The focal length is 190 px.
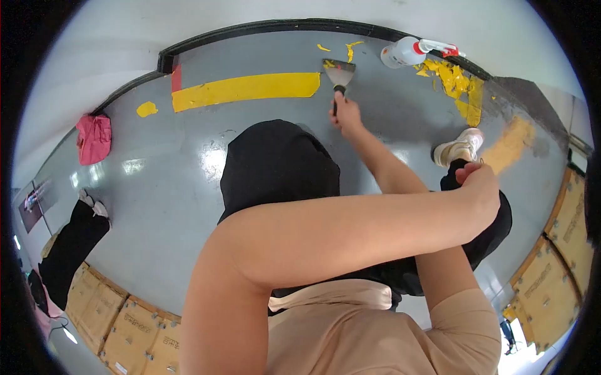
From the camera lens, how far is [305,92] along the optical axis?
491 mm

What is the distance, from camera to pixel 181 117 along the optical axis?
525 millimetres

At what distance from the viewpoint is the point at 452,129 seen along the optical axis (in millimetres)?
504

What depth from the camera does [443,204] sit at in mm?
116

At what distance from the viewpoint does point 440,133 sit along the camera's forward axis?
52.2 cm

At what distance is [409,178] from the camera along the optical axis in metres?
0.292

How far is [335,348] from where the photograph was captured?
152 millimetres

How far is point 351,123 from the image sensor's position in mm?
370

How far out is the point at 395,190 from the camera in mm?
303
